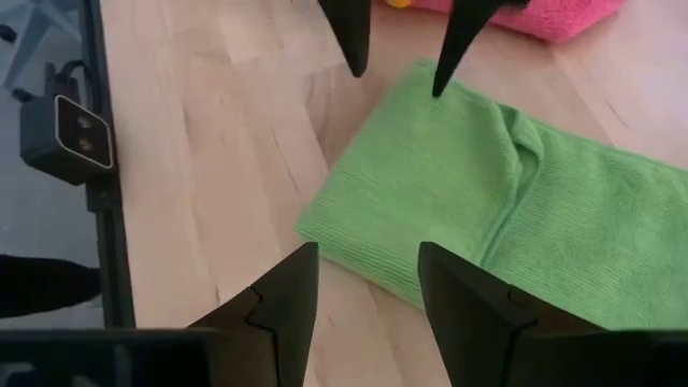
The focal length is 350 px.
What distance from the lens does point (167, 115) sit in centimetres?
27.2

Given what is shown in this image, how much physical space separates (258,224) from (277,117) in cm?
8.2

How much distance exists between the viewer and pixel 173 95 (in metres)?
0.28

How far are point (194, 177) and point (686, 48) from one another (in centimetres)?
36.3

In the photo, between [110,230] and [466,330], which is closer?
[466,330]

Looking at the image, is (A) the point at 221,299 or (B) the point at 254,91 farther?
(B) the point at 254,91

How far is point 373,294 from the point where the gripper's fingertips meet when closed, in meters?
0.11

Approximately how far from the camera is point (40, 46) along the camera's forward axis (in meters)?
1.42

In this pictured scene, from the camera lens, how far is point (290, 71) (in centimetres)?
27.4

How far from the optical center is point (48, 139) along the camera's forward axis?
0.687ft

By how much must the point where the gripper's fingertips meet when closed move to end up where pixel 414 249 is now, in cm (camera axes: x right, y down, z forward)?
(3.5, 1.6, 10.8)

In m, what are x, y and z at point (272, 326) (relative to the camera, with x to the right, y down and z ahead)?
(-0.012, 0.022, 0.058)

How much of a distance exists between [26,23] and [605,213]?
1.97 m

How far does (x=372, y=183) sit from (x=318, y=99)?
0.260 feet

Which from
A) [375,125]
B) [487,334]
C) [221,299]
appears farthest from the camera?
[375,125]

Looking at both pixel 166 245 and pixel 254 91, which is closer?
pixel 166 245

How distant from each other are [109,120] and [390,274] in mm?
248

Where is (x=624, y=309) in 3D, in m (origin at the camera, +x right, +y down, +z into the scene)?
(0.160, 0.064, 0.195)

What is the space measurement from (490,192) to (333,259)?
110mm

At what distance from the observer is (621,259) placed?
20.4 centimetres

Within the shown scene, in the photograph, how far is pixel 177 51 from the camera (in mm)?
293

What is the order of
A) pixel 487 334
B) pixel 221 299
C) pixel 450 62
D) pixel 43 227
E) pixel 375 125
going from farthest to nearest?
1. pixel 43 227
2. pixel 375 125
3. pixel 221 299
4. pixel 450 62
5. pixel 487 334

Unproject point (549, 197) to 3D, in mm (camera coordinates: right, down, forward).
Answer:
(132, 1, 220)

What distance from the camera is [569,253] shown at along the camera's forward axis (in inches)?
8.17

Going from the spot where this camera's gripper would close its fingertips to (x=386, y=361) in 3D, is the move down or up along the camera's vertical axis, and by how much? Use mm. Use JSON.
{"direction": "down", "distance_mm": 77}

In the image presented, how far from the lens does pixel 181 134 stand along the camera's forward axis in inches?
10.41

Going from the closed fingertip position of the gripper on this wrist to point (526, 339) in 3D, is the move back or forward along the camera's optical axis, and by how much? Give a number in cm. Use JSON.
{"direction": "back", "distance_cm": 5.3}
